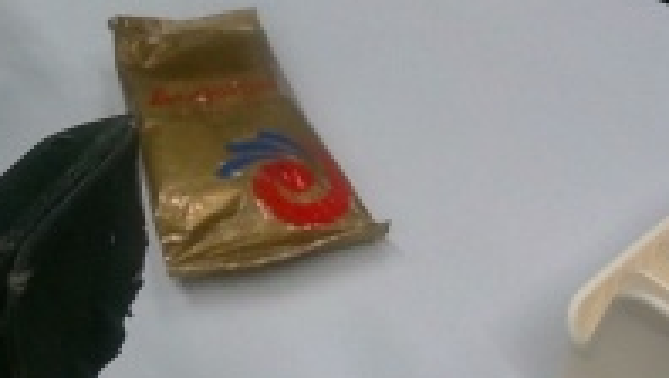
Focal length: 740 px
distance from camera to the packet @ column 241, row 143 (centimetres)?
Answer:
33.5 cm.
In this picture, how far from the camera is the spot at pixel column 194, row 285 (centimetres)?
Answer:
30.4 cm.
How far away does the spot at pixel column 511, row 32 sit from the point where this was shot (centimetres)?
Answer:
50.0 cm.
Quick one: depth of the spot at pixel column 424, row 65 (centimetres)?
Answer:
45.3 cm.
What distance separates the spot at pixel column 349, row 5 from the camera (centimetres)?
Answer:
50.9 cm.
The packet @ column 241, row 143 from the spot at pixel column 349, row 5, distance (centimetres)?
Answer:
21.2 cm.
